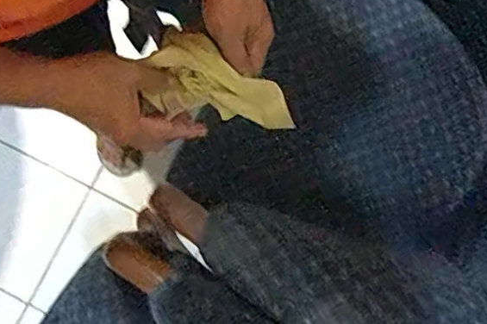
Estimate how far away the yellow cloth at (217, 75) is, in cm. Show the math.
Opposite edges: (143, 97), (291, 113)
True size ≈ 14.8 cm
Size in the image = √((291 - 143)² + (113 - 97)²) = 149 px
Focal length ≈ 550 px
Depth = focal length · true size / size in the image = 550 · 14.8 / 149 = 54.6 cm
